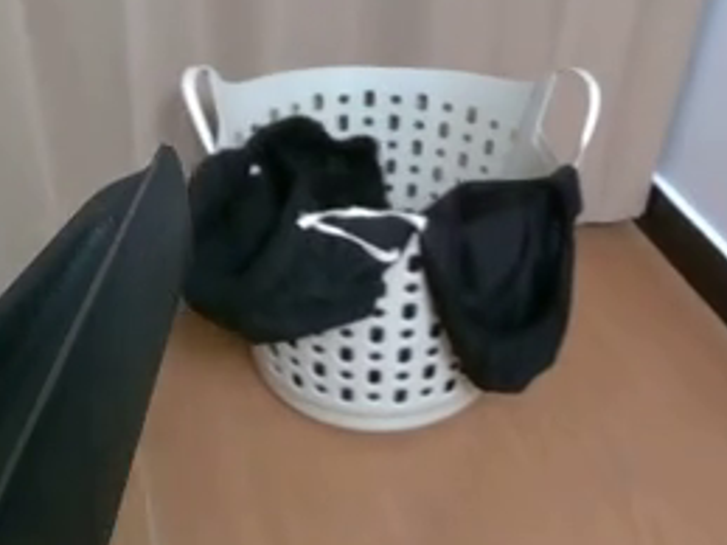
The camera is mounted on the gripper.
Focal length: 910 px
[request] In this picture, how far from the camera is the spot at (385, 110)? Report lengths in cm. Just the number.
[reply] 122.8
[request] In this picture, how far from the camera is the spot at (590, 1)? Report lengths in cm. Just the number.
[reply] 118.9
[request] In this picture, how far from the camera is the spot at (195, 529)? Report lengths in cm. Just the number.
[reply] 102.5
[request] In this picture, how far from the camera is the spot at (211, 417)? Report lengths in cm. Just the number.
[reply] 115.3
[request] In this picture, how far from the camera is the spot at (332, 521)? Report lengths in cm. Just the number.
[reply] 104.1
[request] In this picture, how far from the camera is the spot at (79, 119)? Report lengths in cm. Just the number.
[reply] 113.4
